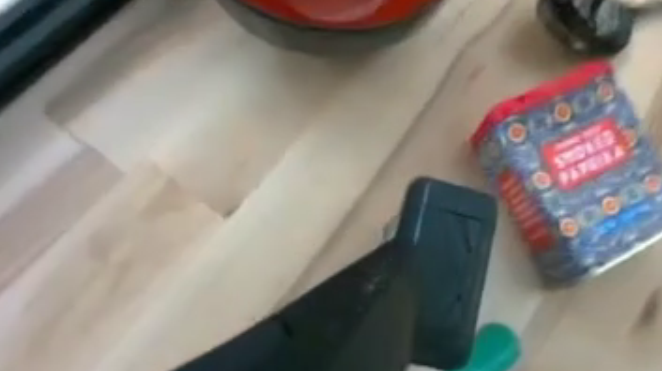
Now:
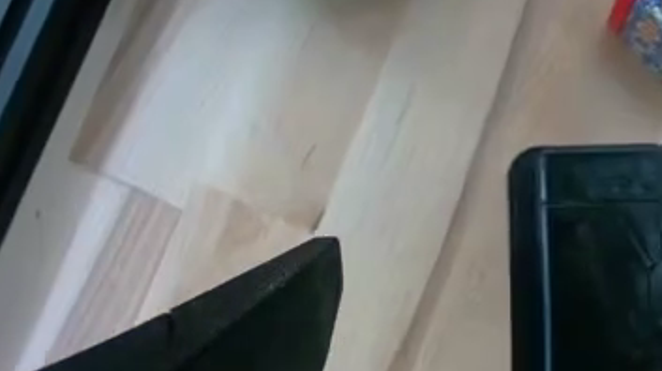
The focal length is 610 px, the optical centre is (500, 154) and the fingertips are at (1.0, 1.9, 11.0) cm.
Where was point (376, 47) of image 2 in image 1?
[311, 108]
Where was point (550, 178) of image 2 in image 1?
[430, 195]
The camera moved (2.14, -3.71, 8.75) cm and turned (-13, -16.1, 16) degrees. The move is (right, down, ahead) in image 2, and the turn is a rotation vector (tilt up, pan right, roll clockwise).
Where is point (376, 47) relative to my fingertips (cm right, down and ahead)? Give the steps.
Match in image 1: (311, 108)
Lens distortion: small
With the camera's turn undone = (311, 108) rotated by (13, 16.1, -16) degrees = (459, 1)
Disparity in x = 459 - 376 = 83 px
Pixels from centre = 459 - 500 = -41 px
Depth = (focal length * move right - pixels from centre * move ahead) / disparity = (610 * 2.14 - (-41) * 8.75) / 83 = (1305.4 - (-358.75)) / 83 = 1664.15 / 83 = 20.1 cm
Right of the camera = (x - centre x) * depth / focal length = (376 - 500) * 20.1 / 610 = -4.1 cm
Down from the camera = (y - centre y) * depth / focal length = (47 - 154) * 20.1 / 610 = -3.5 cm
Offset = (right, down, depth) - fingertips = (-4.1, -3.5, 20.1) - (1.0, 1.9, 11.0) = (-5.1, -5.4, 9.1) cm
Between the fingers? no
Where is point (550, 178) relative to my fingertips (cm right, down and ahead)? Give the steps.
Match in image 1: (430, 195)
Lens distortion: small
With the camera's turn undone = (430, 195) rotated by (13, 16.1, -16) degrees = (596, 50)
Disparity in y = 50 - 178 = -128 px
Pixels from centre = 50 - 154 = -104 px
Depth = (focal length * move down - pixels from centre * move ahead) / disparity = (610 * (-3.71) - (-104) * 8.75) / (-128) = (-2263.1 - (-910)) / (-128) = -1353.1 / (-128) = 10.6 cm
Right of the camera = (x - centre x) * depth / focal length = (550 - 500) * 10.6 / 610 = 0.9 cm
Down from the camera = (y - centre y) * depth / focal length = (178 - 154) * 10.6 / 610 = 0.4 cm
Offset = (right, down, depth) - fingertips = (0.9, 0.4, 10.6) - (1.0, 1.9, 11.0) = (-0.1, -1.5, -0.4) cm
Between the fingers? maybe
